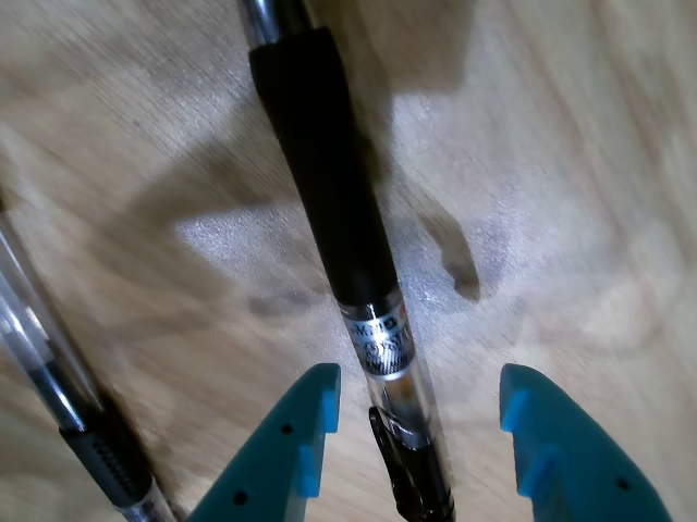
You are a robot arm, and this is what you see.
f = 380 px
**Question:** Give me the range from the camera to the spot at pixel (x=182, y=66). Measure in cm. Tell me briefly.
**Answer:** I'd estimate 10.1cm.

**Question:** the depth at the spot at pixel (x=301, y=208), in cm? Tell me briefly.
**Answer:** Around 12.1cm.

**Question:** Please tell me the depth of the spot at pixel (x=239, y=156) as seen from the camera. Measure in cm. Tell me briefly.
**Answer:** 11.3cm from the camera.

**Question:** Need depth of the spot at pixel (x=225, y=175) from the camera. Measure in cm. Tell me briefly.
**Answer:** Depth: 11.6cm.

**Question:** Estimate the real-world distance between the spot at pixel (x=301, y=208) and the spot at pixel (x=158, y=95). Measure in cm. Tell me briefly.
**Answer:** 5.0cm

**Question:** I want to know how far the spot at pixel (x=24, y=134) is from the camera. Measure in cm. Tell me briefly.
**Answer:** About 11.0cm.

**Question:** From where this photo was taken, how far away is the spot at pixel (x=95, y=159), in cm? Tell me briefly.
**Answer:** The depth is 11.4cm.

